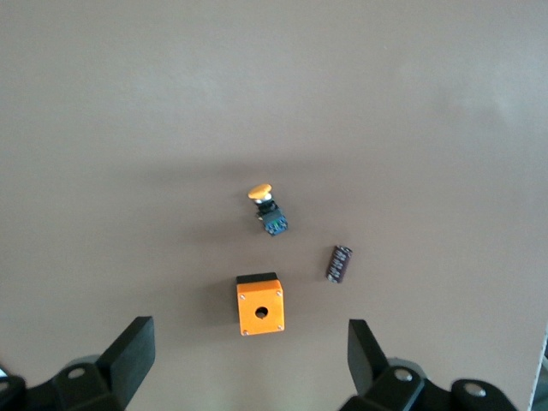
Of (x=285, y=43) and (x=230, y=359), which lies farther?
(x=230, y=359)

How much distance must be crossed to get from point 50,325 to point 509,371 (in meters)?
0.94

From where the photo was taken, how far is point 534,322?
28.35 inches

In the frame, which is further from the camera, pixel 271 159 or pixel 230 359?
pixel 230 359

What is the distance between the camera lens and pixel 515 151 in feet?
1.99

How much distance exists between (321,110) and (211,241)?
28.1 centimetres

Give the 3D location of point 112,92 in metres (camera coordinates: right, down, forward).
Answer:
(-0.238, -0.167, 0.478)

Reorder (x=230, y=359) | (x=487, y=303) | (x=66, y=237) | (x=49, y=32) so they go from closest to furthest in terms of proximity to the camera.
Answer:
1. (x=49, y=32)
2. (x=66, y=237)
3. (x=230, y=359)
4. (x=487, y=303)

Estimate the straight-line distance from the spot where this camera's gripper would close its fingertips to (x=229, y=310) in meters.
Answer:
0.46

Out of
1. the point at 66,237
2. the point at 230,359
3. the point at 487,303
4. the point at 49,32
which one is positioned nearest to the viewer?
the point at 49,32

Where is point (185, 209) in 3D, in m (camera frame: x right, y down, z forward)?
(-0.147, 0.004, 0.538)

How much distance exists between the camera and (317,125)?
1.764 ft

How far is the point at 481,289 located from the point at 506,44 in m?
0.46

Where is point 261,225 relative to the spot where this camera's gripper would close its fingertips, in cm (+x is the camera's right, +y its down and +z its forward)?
(-1.4, -2.8, 40.2)

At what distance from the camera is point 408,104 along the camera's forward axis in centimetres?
55.2

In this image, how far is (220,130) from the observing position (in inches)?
20.31

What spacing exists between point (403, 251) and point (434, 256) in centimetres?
6.8

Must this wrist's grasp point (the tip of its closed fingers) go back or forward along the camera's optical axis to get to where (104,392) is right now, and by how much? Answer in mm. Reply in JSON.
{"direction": "back", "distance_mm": 59}

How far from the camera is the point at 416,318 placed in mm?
667

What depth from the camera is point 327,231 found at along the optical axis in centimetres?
58.7

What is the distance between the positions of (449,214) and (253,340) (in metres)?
0.44

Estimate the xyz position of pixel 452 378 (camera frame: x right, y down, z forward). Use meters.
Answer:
(0.389, 0.379, 0.723)

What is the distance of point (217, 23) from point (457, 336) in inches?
29.54

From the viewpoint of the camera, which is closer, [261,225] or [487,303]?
[261,225]

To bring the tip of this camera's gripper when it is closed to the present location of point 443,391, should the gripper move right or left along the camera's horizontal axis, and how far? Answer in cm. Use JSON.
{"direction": "right", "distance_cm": 6.4}

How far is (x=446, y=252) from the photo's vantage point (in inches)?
25.10

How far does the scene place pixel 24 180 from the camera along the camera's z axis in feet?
1.60
